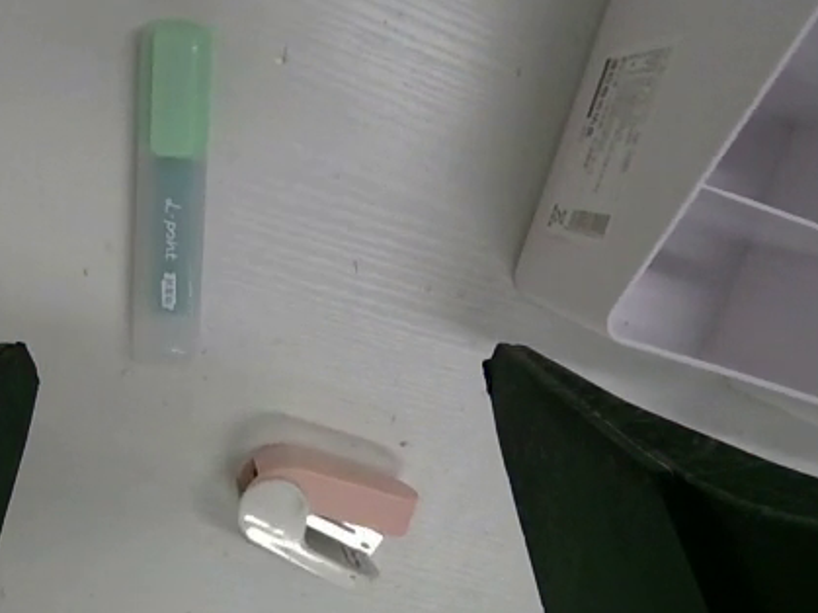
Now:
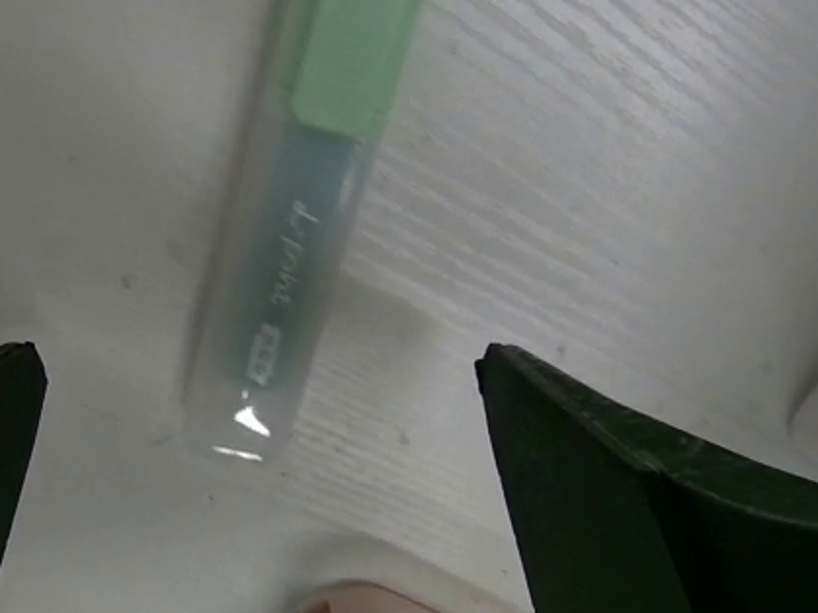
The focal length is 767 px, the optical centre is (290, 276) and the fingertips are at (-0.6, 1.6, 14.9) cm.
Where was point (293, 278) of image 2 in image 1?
[175, 242]
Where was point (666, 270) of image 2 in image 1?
[405, 204]
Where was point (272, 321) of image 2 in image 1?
[169, 270]
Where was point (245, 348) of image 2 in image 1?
[157, 290]
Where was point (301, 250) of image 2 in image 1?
[175, 226]
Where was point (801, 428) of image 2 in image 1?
[520, 283]
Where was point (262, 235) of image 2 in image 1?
[152, 222]
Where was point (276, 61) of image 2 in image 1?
[140, 128]
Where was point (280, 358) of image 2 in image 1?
[178, 291]
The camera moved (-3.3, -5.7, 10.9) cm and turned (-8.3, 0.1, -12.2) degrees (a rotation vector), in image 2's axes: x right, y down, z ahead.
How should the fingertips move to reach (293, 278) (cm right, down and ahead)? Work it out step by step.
In image 1: (175, 242)
Lens distortion: small
Without the rotation = (175, 242) rotated by (8.3, -0.1, 12.2) degrees = (193, 106)
Parallax in y = 106 - 278 = -172 px
Pixels from centre = 106 - 276 = -170 px
Depth = (focal length * move down - pixels from centre * move ahead) / parallax = (767 * (-5.7) - (-170) * 10.9) / (-172) = (-4371.9 - (-1853)) / (-172) = -2518.9 / (-172) = 14.6 cm
Right of the camera = (x - centre x) * depth / focal length = (293 - 290) * 14.6 / 767 = 0.1 cm
Down from the camera = (y - centre y) * depth / focal length = (278 - 276) * 14.6 / 767 = 0.0 cm
Offset = (right, down, depth) - fingertips = (0.1, 0.0, 14.6) - (-0.6, 1.6, 14.9) = (0.7, -1.6, -0.3) cm
Would the fingertips close on that exact spot? maybe
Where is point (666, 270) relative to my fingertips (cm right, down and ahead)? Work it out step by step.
In image 1: (405, 204)
Lens distortion: small
Without the rotation = (405, 204) rotated by (8.3, -0.1, 12.2) degrees = (431, 117)
Parallax in x = 431 - 666 = -235 px
Pixels from centre = 431 - 290 = 141 px
Depth = (focal length * move right - pixels from centre * move ahead) / parallax = (767 * (-3.3) - 141 * 10.9) / (-235) = (-2531.1 - 1536.9) / (-235) = -4068 / (-235) = 17.3 cm
Right of the camera = (x - centre x) * depth / focal length = (666 - 290) * 17.3 / 767 = 8.5 cm
Down from the camera = (y - centre y) * depth / focal length = (270 - 276) * 17.3 / 767 = -0.1 cm
Offset = (right, down, depth) - fingertips = (8.5, -0.1, 17.3) - (-0.6, 1.6, 14.9) = (9.1, -1.7, 2.4) cm
Would the fingertips close on that exact spot? no
